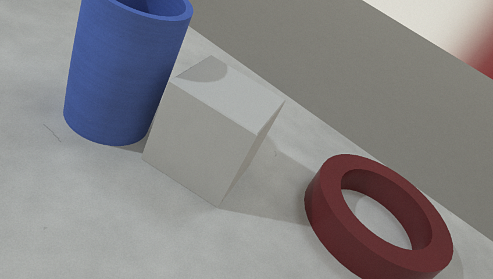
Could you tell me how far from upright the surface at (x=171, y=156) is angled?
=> 0 degrees
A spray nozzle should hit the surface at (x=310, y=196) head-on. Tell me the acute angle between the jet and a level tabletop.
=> 0 degrees
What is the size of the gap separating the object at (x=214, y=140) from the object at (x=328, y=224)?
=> 0.05 m
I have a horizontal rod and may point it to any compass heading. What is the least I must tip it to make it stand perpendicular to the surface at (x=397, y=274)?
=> 0 degrees
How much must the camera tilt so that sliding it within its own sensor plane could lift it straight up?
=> 33 degrees
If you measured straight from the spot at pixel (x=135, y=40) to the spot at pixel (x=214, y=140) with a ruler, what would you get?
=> 0.07 m
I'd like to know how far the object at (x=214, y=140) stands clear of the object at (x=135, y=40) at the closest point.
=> 0.01 m
